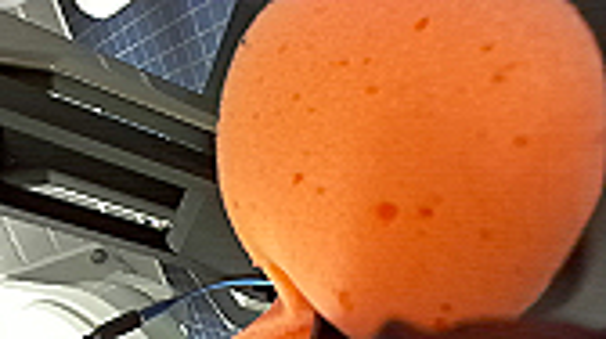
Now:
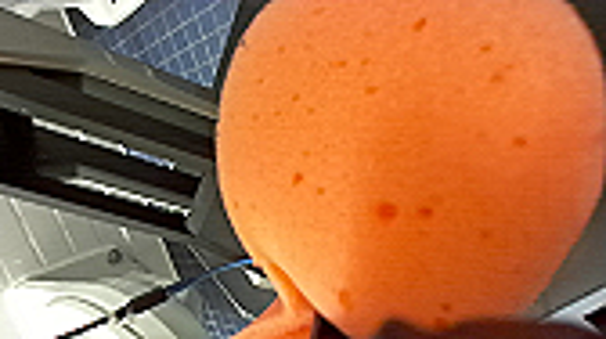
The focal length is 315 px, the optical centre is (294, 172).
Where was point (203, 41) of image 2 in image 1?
[199, 37]
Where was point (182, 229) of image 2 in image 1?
[163, 246]
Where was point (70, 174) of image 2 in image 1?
[41, 181]
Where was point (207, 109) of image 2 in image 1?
[192, 116]
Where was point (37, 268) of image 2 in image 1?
[19, 265]
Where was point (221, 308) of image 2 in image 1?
[209, 311]
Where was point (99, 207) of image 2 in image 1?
[72, 221]
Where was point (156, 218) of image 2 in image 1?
[135, 233]
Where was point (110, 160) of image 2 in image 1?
[87, 168]
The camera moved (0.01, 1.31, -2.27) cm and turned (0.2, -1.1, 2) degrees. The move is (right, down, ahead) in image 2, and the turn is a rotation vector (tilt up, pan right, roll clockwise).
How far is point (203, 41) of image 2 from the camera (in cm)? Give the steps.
Match in image 1: (199, 37)
Lens distortion: small
With the camera's turn undone = (199, 37) rotated by (-0.2, 1.1, -2) degrees = (201, 42)
Parallax in x = 201 − 203 = -2 px, too small to triangulate
Estimated depth ≈ 77.0 cm
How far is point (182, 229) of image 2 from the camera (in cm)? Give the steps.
Match in image 1: (163, 246)
Lens distortion: small
With the camera's turn undone = (163, 246) rotated by (-0.2, 1.1, -2) degrees = (173, 251)
Parallax in y = 251 − 229 = 22 px
Pixels from centre = 251 − 172 = 79 px
Depth = (focal length × move down − pixels from centre × move ahead) ÷ parallax = (315 × 1.31 − 79 × (-2.27)) ÷ 22 = (412.65 − (-179.33)) ÷ 22 = 591.98 ÷ 22 = 26.9 cm
